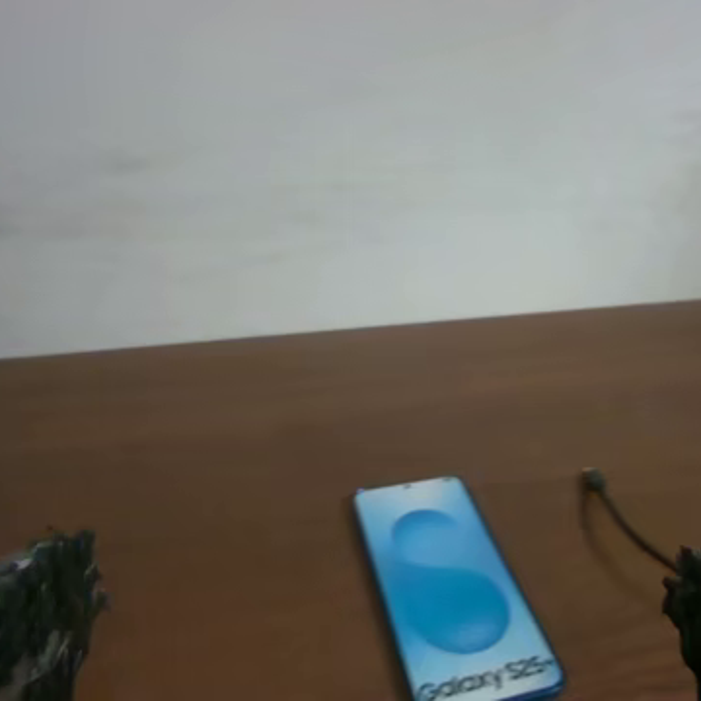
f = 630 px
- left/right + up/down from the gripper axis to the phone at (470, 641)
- 3.8 centimeters to the right; 20.2 centimeters down
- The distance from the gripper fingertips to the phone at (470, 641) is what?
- 25.6 centimeters
